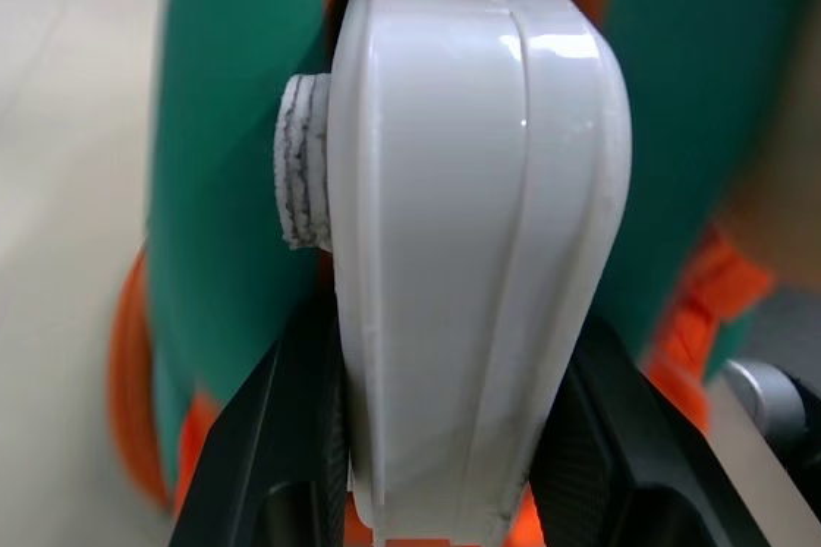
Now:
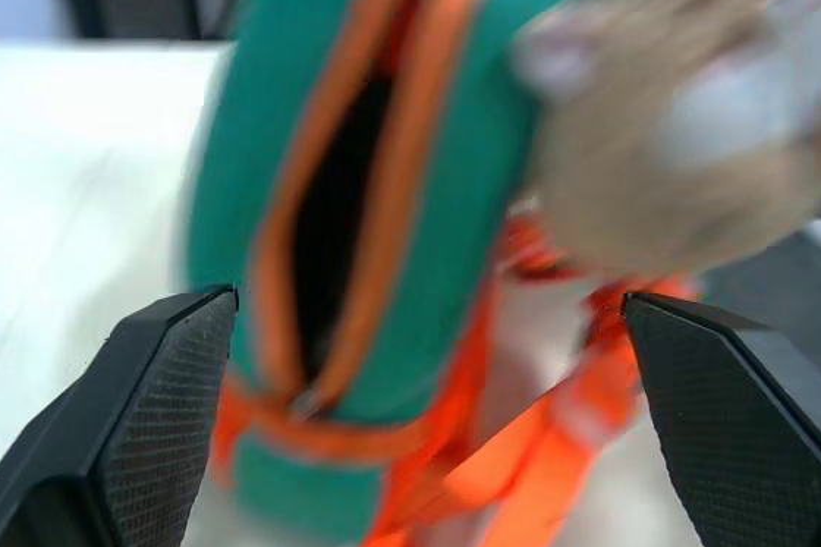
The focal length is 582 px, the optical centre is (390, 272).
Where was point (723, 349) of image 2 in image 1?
on the gripper
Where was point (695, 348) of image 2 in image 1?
on the gripper
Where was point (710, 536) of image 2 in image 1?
on the gripper
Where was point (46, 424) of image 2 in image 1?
on the gripper
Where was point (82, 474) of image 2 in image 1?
on the gripper
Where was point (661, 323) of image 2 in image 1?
on the gripper
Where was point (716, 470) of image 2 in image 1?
on the gripper
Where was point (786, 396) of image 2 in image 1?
on the gripper
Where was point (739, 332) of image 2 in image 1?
on the gripper
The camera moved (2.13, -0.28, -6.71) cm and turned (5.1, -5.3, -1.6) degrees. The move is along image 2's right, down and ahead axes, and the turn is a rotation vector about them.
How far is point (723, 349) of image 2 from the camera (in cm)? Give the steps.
In image 1: it moves with the camera, so can't triangulate
Estimated depth: about 7.4 cm
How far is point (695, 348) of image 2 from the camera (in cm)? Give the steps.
In image 1: it moves with the camera, so can't triangulate
Estimated depth: about 8.1 cm
